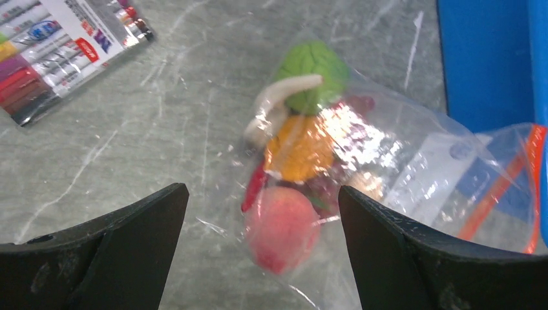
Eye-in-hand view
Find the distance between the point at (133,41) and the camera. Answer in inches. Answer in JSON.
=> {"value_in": 10.1}
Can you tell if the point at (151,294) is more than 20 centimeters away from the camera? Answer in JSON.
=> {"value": false}
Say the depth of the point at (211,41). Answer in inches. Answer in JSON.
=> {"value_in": 11.2}
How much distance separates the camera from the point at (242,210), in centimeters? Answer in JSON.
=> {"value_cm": 24.8}
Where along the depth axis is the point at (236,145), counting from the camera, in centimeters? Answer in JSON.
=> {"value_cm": 29.7}
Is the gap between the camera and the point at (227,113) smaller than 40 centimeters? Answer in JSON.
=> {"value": true}
